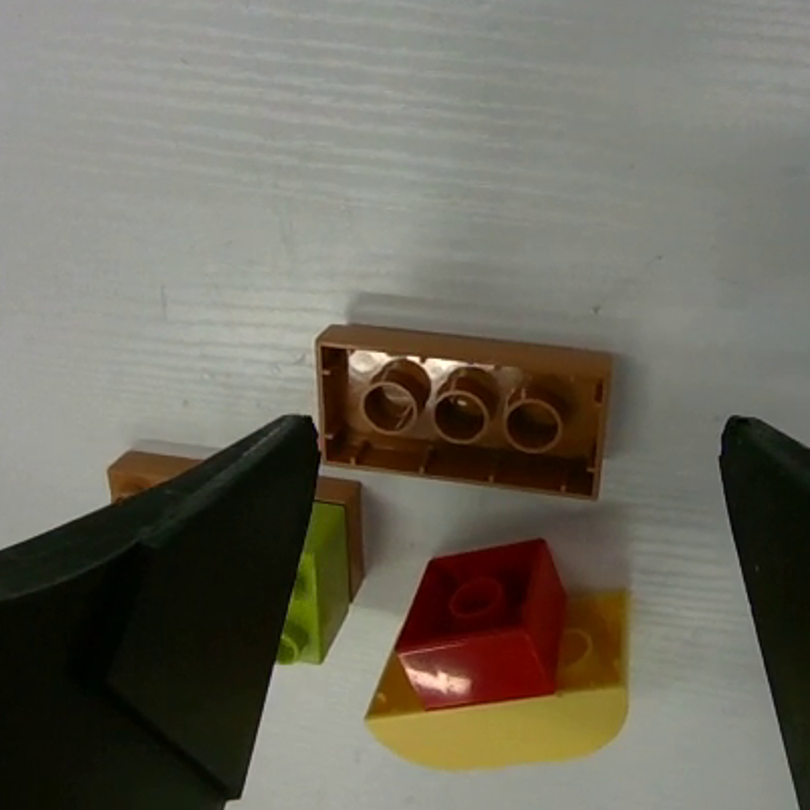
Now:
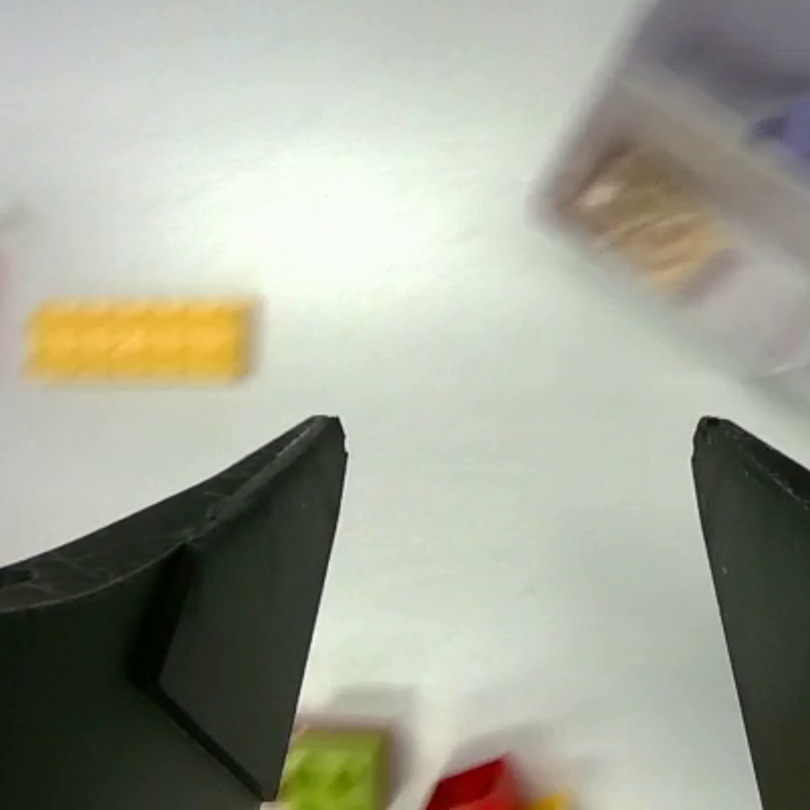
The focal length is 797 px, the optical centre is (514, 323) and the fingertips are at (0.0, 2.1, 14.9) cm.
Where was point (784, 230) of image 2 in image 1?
out of view
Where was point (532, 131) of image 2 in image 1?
out of view
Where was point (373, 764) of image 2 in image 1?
[330, 550]
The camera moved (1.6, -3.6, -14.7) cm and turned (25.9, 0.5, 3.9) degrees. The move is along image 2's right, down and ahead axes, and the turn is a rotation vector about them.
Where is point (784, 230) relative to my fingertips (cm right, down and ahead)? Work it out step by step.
In image 1: out of view, so can't triangulate
Depth ≈ 26.4 cm
Right of the camera = (x - centre x) × depth / focal length = (784 - 514) × 26.4 / 797 = 8.9 cm
Down from the camera = (y - centre y) × depth / focal length = (230 - 323) × 26.4 / 797 = -3.1 cm
From the fingertips = (right, down, depth) - fingertips = (8.9, -3.1, 26.4) - (0.0, 2.1, 14.9) = (8.9, -5.2, 11.5) cm
Is that point where the fingertips would close? no
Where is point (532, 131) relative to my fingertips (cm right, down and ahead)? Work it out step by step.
In image 1: out of view, so can't triangulate
Depth ≈ 31.6 cm
Right of the camera = (x - centre x) × depth / focal length = (532 - 514) × 31.6 / 797 = 0.7 cm
Down from the camera = (y - centre y) × depth / focal length = (131 - 323) × 31.6 / 797 = -7.6 cm
From the fingertips = (right, down, depth) - fingertips = (0.7, -7.6, 31.6) - (0.0, 2.1, 14.9) = (0.7, -9.7, 16.7) cm
Is that point where the fingertips would close? no
